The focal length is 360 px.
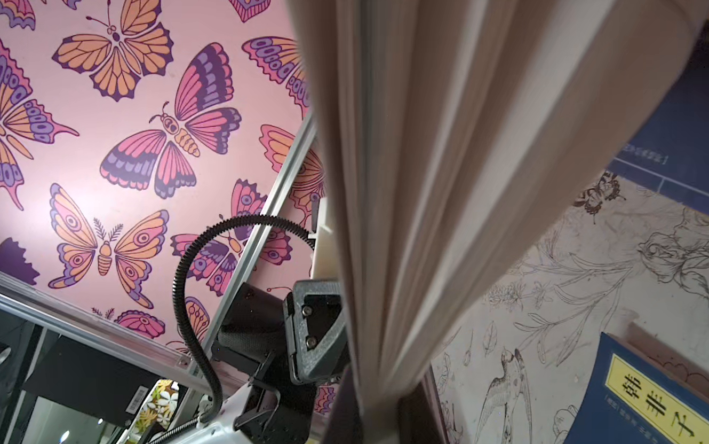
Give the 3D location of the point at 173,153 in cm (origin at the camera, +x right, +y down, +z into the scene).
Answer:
(-33.2, -12.3, 68.1)

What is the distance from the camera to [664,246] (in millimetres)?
348

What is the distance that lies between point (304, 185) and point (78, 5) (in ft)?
1.549

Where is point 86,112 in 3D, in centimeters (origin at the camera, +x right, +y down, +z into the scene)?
(-48.1, -18.8, 66.5)

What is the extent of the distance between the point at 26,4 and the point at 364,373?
0.855 m

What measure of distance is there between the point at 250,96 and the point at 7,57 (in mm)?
422

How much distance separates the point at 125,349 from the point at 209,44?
0.593 m

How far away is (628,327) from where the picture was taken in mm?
358

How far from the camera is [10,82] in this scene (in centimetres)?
65.5

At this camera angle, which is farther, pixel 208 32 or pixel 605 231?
pixel 208 32

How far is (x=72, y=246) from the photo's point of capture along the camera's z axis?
754 mm

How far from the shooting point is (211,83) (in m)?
0.635

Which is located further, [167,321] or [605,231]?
[167,321]

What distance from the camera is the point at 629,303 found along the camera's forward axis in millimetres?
365

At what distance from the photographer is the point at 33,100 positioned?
663 mm

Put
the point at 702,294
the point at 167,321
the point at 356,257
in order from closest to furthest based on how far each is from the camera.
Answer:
the point at 356,257, the point at 702,294, the point at 167,321

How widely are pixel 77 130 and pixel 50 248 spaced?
0.773ft

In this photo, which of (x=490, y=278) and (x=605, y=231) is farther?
(x=605, y=231)

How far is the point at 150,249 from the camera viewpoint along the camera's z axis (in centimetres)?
74.9

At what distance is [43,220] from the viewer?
739mm

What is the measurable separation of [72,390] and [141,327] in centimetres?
22.9

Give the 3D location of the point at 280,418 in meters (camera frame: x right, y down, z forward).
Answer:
(-0.069, 0.172, 0.374)

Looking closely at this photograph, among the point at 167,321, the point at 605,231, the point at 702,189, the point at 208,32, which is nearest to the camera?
the point at 702,189
